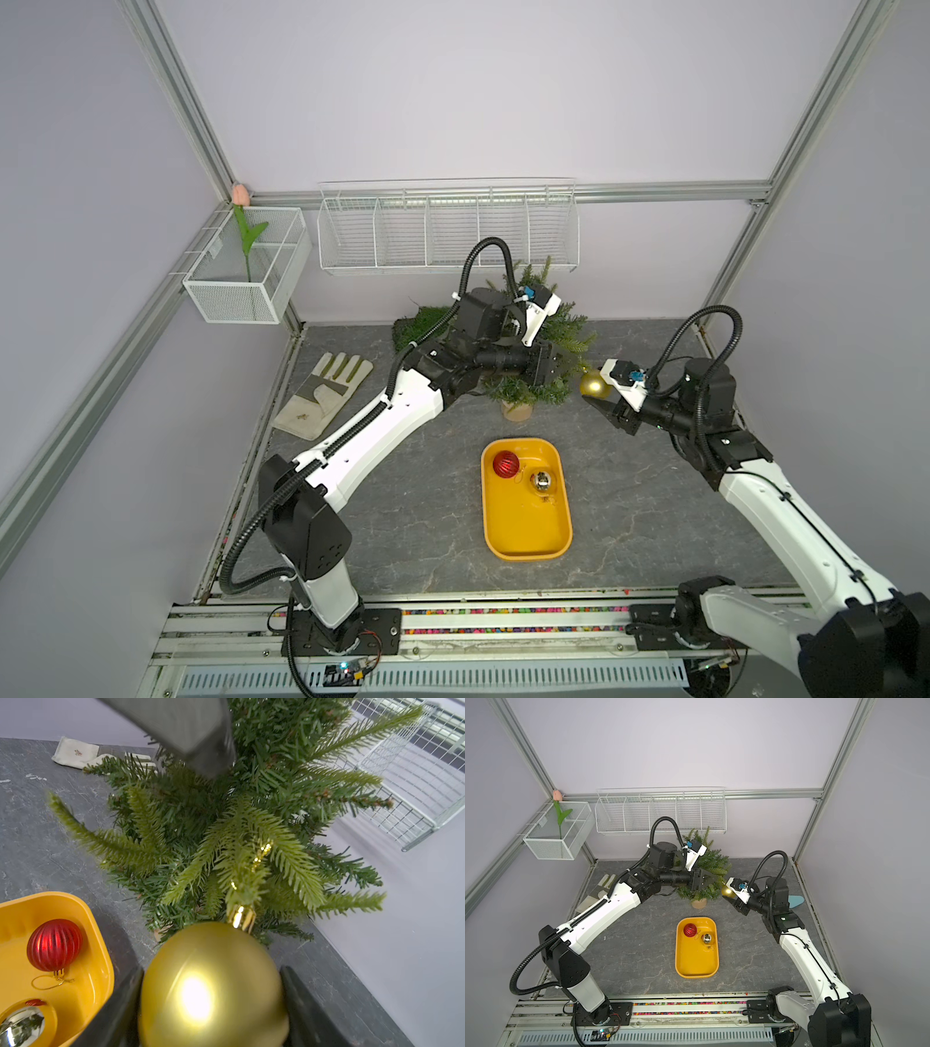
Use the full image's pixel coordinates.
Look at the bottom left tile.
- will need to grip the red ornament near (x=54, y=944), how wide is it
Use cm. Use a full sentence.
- The real width of the red ornament near (x=54, y=944) is roughly 5.6 cm.
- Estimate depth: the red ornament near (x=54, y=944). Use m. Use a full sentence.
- The range from the camera to the red ornament near (x=54, y=944) is 0.264 m.
